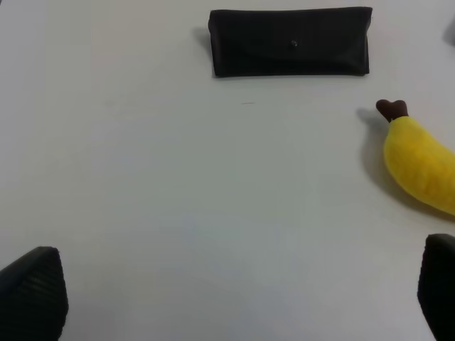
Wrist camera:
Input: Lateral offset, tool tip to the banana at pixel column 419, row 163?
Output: Right 15.9cm.
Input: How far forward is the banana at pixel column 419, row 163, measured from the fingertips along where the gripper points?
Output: 23.8cm.
